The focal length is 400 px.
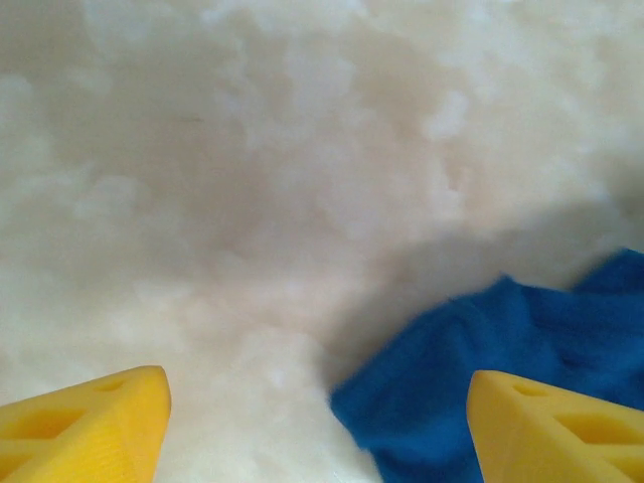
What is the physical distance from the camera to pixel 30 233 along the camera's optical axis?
126mm

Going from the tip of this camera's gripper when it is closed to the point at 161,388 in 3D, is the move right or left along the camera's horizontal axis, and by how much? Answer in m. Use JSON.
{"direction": "left", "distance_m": 0.036}

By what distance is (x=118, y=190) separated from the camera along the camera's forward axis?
133mm

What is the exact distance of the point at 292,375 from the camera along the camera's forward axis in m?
0.146

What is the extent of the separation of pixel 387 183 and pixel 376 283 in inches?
1.56

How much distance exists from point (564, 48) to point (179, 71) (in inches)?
6.69

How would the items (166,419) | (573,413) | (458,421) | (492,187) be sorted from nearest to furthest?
(573,413) → (166,419) → (458,421) → (492,187)

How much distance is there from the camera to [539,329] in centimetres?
15.0

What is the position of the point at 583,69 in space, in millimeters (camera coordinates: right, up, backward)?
(125, 82, -182)

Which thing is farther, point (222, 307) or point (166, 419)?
point (222, 307)

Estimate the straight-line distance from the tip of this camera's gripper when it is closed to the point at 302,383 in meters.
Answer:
0.056

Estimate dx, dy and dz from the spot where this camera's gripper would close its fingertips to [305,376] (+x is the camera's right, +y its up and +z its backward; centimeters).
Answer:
(-0.5, -1.5, -5.4)

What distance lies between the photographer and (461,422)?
12.4cm

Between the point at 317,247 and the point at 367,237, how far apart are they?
0.021 m

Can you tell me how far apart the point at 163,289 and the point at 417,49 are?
0.136 metres

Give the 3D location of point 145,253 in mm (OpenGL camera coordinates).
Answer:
(-58, -3, -134)

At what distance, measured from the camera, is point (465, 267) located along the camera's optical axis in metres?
0.165

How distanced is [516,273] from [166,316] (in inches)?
5.65

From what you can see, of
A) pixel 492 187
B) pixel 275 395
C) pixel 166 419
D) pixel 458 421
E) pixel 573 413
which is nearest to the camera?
pixel 573 413

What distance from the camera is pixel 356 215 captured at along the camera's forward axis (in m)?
0.153

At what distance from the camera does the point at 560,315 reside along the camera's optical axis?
0.149m

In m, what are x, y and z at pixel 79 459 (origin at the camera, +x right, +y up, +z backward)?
(-0.037, -0.034, -0.061)

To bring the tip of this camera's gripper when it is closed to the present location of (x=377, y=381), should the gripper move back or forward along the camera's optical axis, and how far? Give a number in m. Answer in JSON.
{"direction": "forward", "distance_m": 0.047}

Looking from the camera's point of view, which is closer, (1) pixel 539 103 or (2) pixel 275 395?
(2) pixel 275 395

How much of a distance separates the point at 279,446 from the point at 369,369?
0.044m

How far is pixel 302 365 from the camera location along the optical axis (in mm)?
147

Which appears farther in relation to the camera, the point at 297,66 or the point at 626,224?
the point at 626,224
